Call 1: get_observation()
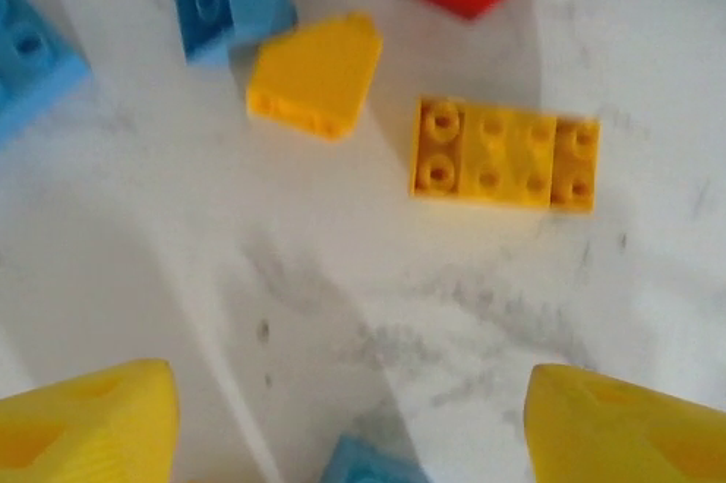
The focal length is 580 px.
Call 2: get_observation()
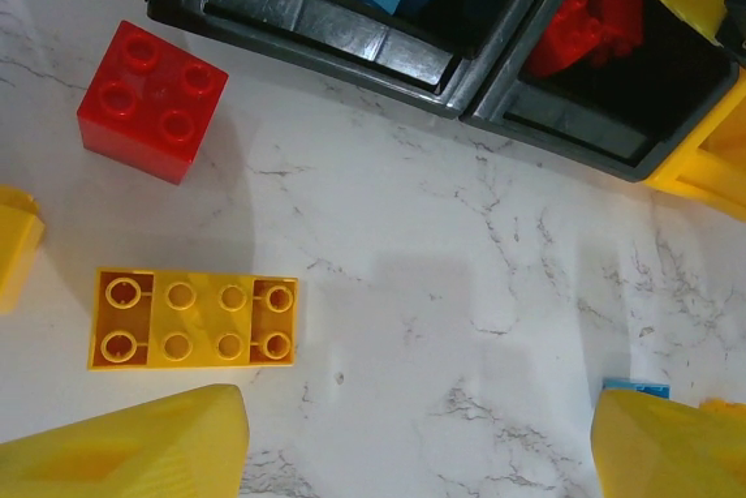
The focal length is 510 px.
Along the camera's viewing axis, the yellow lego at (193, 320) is 17 cm out.
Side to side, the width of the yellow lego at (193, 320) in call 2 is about 3 cm.
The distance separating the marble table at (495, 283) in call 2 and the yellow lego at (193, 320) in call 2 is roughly 14 cm.
